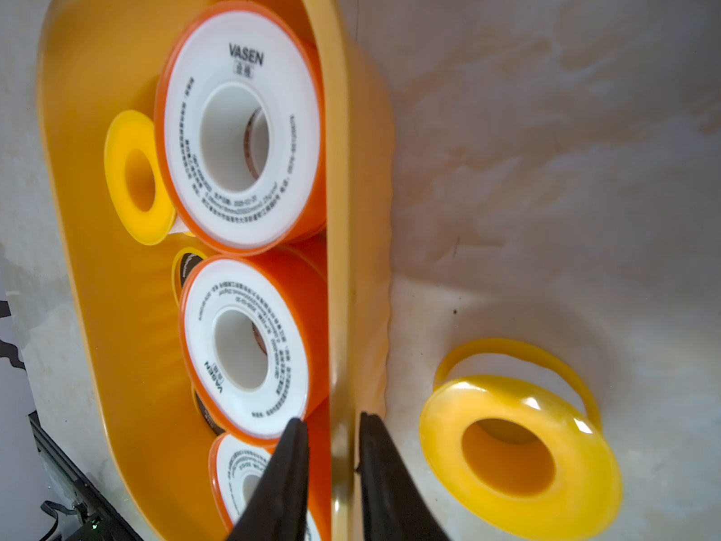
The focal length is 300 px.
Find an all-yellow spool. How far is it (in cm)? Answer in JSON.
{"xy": [543, 487], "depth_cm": 10.0}
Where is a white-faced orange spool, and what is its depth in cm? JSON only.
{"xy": [239, 87], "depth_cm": 10.2}
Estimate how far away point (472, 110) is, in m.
0.109
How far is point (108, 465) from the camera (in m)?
0.400
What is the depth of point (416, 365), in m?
0.140
